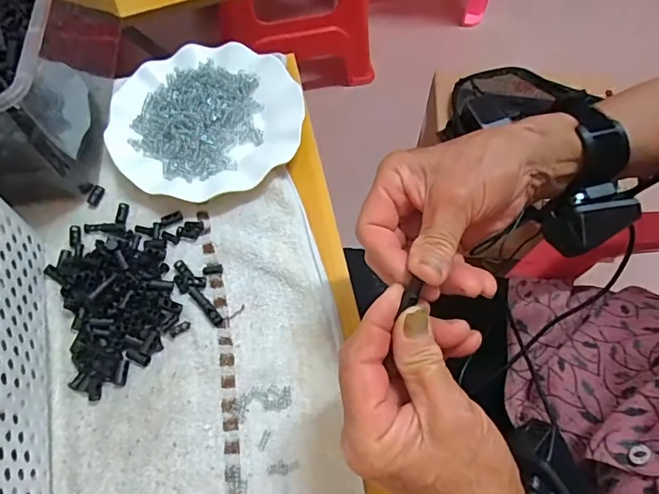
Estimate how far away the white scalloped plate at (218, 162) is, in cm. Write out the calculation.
Endpoints: (103, 133), (301, 132)
Real size ≈ 19.6 cm
Size in pixels = √((301 − 103)² + (133 − 132)²) = 198 px
Focal length ≈ 470 px
Depth = focal length × real size / size in pixels = 470 × 19.6 / 198 = 46.5 cm
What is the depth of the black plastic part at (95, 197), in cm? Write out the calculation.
Endpoints: (101, 186), (90, 206)
Real size ≈ 2.2 cm
Size in pixels = √((101 − 90)² + (206 − 186)²) = 23 px
Depth = focal length × real size / size in pixels = 470 × 2.2 / 23 = 45.0 cm
